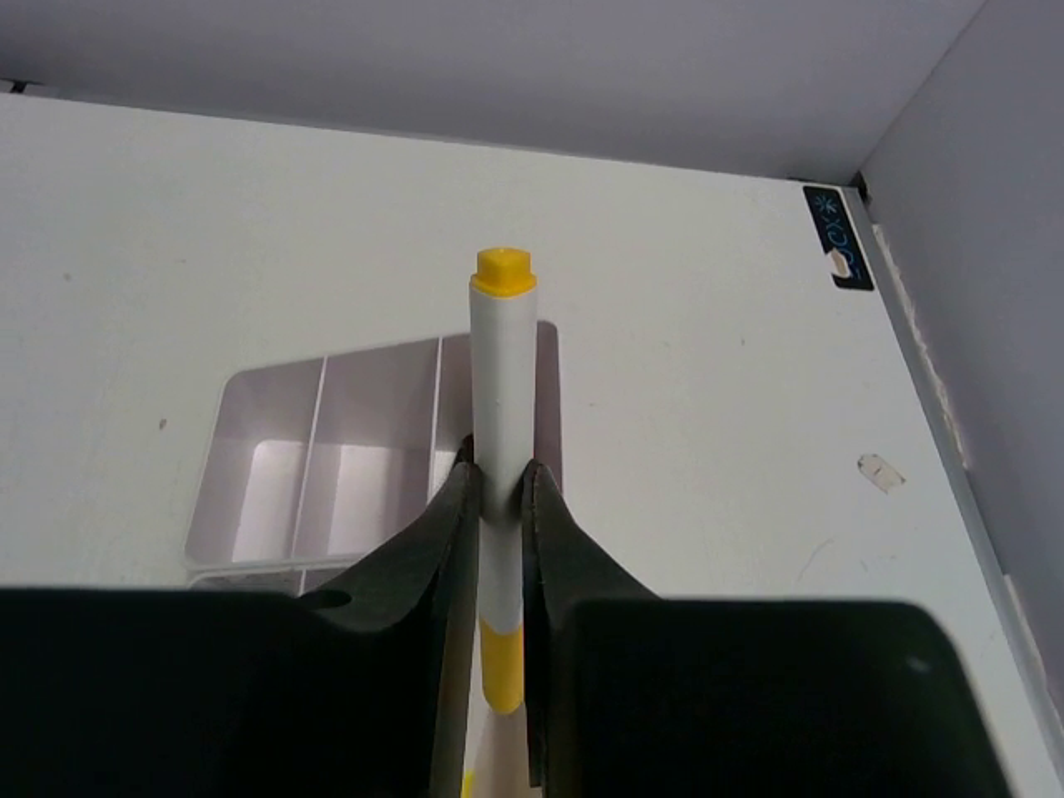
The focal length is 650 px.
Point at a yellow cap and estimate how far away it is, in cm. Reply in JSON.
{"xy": [504, 275], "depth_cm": 12.2}
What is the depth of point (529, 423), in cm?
13.8
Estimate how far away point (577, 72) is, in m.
0.515
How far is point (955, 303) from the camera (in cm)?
48.4
